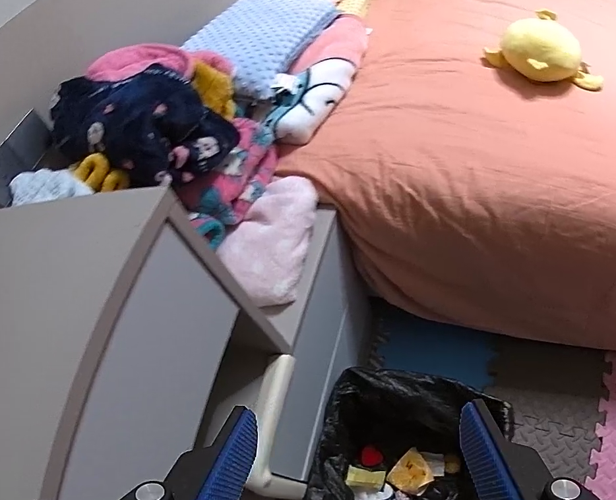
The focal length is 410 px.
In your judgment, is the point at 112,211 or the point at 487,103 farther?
the point at 487,103

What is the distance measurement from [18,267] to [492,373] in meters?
0.915

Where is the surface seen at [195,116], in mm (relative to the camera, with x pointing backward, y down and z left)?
(-548, -194, 164)

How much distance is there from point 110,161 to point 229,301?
0.988 ft

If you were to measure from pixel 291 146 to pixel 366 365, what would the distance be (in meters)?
0.544

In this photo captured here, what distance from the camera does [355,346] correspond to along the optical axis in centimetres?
86.7

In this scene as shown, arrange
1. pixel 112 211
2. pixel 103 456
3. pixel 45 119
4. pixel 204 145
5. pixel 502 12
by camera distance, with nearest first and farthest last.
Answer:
pixel 103 456, pixel 112 211, pixel 204 145, pixel 45 119, pixel 502 12

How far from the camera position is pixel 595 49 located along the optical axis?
0.775 metres

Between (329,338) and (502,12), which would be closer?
(329,338)

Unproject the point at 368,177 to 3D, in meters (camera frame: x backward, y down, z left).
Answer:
(-0.674, -0.124, -0.099)

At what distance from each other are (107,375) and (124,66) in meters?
0.549

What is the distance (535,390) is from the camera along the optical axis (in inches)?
30.41

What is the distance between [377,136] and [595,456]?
819 millimetres

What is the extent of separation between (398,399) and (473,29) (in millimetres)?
952

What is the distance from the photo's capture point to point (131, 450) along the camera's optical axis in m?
0.278

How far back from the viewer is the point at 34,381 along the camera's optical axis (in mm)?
244

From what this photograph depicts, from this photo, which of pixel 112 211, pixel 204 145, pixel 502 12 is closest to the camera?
pixel 112 211

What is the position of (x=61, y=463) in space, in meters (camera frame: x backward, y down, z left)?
(-0.211, 0.135, 0.175)

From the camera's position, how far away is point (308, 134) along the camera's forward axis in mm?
729

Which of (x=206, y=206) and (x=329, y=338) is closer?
(x=206, y=206)

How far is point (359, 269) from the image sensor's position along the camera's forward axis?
0.810 m

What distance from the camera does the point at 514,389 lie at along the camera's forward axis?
791 mm

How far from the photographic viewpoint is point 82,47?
0.670 m
